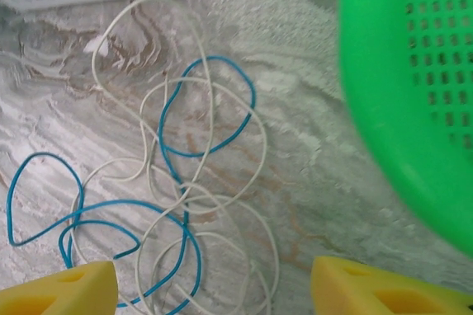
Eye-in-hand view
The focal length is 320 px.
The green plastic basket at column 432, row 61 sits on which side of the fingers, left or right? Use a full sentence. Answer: The lateral correction needed for the green plastic basket at column 432, row 61 is to the right.
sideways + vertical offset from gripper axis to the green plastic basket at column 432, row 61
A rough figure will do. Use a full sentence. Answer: Aligning the claw with the green plastic basket at column 432, row 61 in gripper coordinates takes 0.12 meters right and 0.04 meters up.
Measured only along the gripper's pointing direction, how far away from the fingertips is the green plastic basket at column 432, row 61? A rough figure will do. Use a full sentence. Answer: Projected onto the approach axis, the distance from the fingertips to the green plastic basket at column 432, row 61 comes to 0.10 meters.
